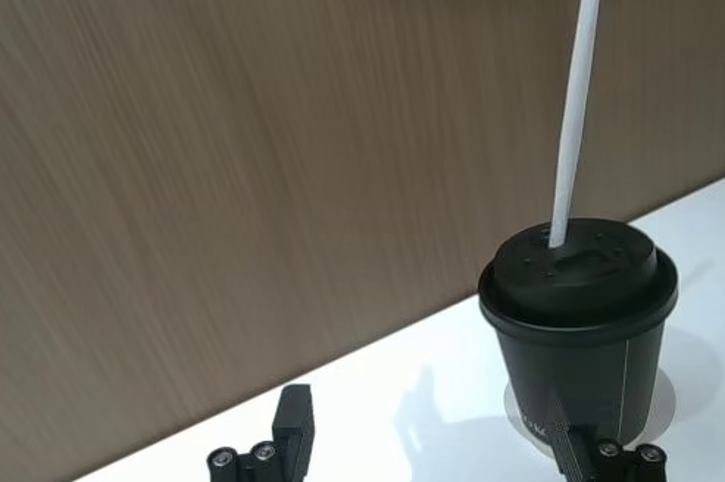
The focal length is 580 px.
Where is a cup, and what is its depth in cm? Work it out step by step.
Location: (577, 310)
Edge pixels: (496, 328), (663, 331)
Size in pixels = sqrt((663 - 496)^2 + (331 - 328)^2) = 167 px
Physical size: about 7.2 cm
Distance from the camera = focal length * physical size / size in pixels = 580 * 7.2 / 167 = 25.0 cm
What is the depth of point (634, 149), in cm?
47.7
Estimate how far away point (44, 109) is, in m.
0.284
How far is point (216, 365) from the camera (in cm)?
38.3
